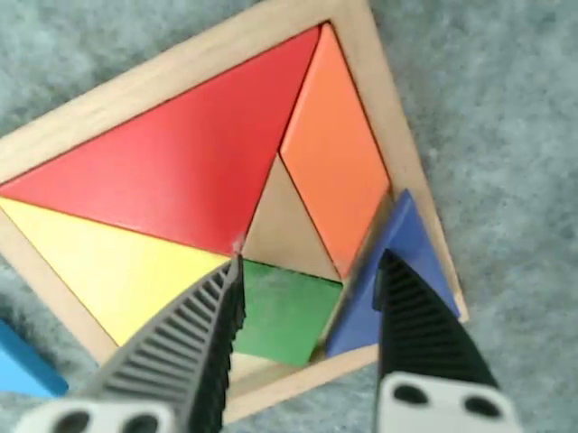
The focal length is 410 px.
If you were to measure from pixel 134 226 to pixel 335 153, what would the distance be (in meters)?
0.062

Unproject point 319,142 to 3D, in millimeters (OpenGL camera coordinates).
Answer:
(8, 21, -112)

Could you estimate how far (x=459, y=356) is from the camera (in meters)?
0.085

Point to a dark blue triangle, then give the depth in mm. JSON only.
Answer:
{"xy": [404, 254], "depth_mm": 126}

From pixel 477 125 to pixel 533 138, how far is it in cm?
1.9

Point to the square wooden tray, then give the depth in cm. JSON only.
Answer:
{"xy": [379, 81], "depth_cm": 10.7}

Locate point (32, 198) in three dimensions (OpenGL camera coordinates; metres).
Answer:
(-0.071, 0.005, -0.114)

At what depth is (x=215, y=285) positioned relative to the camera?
110 millimetres

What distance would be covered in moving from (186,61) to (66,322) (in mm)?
90

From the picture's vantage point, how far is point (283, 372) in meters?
0.148

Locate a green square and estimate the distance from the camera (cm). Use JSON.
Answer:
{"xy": [284, 311], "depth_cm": 13.5}

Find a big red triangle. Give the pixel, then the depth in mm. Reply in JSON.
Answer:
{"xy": [181, 171], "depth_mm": 113}

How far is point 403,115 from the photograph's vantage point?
0.368 ft

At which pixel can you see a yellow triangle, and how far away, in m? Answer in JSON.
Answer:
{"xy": [116, 271], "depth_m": 0.124}

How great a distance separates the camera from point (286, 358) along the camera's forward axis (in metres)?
0.144

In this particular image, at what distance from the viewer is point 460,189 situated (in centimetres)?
13.4

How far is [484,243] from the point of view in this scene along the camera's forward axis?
0.142 m

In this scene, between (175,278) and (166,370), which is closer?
(166,370)

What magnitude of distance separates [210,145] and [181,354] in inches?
2.13

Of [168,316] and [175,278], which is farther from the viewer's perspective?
[175,278]

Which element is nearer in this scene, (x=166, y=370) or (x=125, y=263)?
(x=166, y=370)

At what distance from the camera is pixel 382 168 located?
11.7 centimetres
